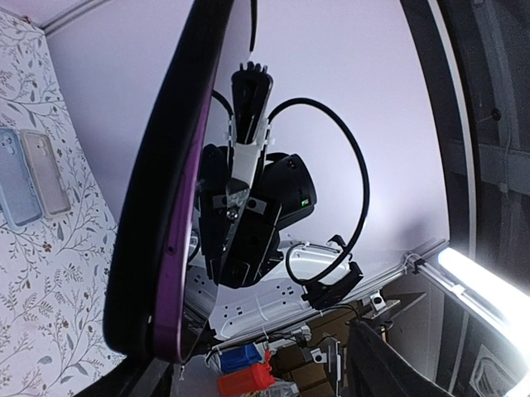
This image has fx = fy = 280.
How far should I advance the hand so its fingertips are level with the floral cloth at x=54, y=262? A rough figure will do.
0.19 m.
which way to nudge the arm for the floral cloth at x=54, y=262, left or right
Left.
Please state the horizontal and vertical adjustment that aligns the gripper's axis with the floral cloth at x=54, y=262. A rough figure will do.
Left 0.31 m, then down 0.15 m.
